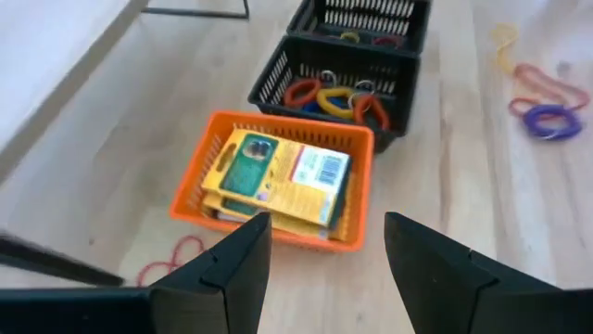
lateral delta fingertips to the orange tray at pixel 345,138 31mm to the right
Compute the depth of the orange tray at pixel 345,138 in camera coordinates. 273mm
